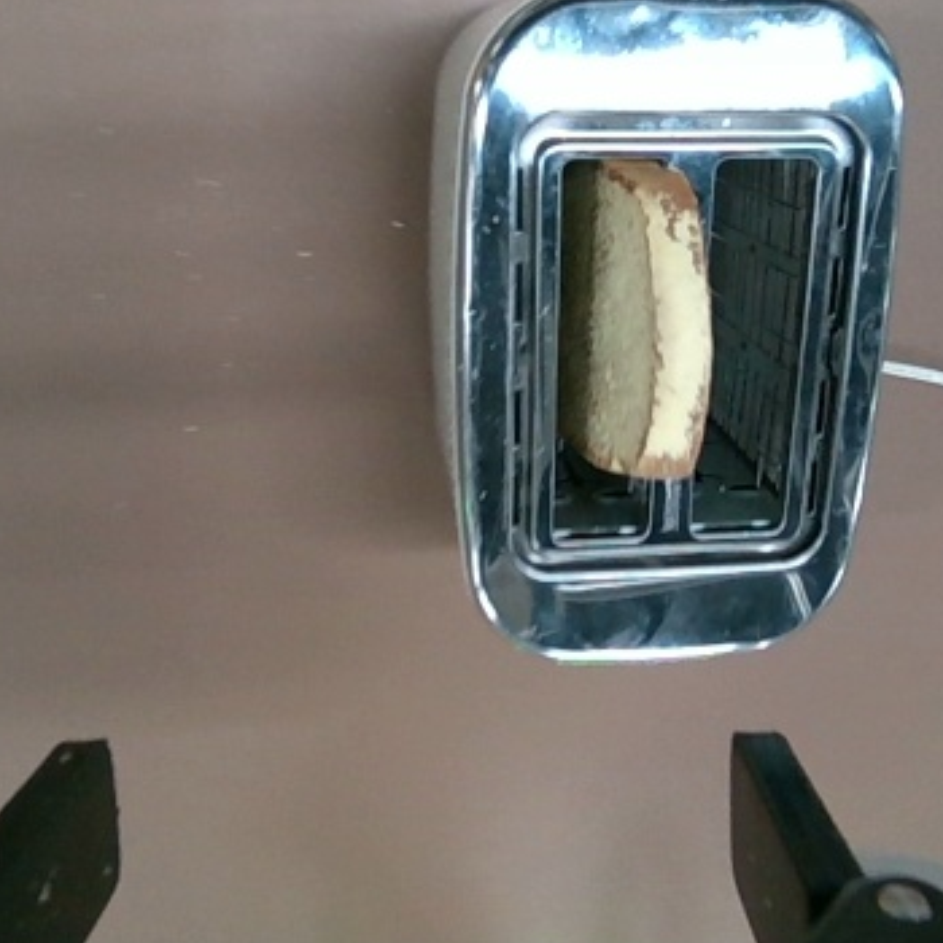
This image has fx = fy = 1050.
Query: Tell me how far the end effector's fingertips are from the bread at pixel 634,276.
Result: Roughly 21 cm.
